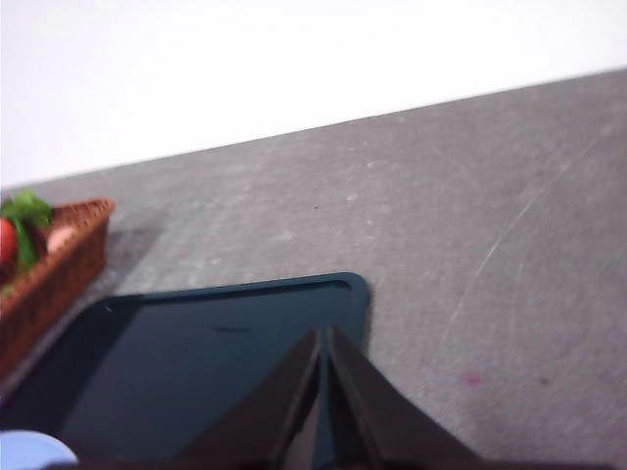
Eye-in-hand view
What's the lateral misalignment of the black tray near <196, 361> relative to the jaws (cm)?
left 8.9 cm
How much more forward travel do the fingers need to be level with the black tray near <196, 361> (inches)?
6.2 in
